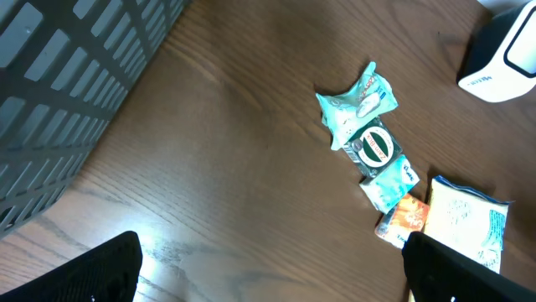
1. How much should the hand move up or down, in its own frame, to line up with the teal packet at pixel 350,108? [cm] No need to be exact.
Down: 3 cm
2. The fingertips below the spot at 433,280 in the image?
No
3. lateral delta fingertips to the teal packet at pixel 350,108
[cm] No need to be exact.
Right: 10 cm
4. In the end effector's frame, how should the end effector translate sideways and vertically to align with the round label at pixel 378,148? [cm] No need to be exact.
Right: 15 cm, down: 9 cm
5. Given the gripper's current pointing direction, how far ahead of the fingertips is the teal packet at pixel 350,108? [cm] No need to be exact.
27 cm
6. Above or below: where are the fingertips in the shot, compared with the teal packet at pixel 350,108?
Below
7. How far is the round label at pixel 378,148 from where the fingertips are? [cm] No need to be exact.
32 cm
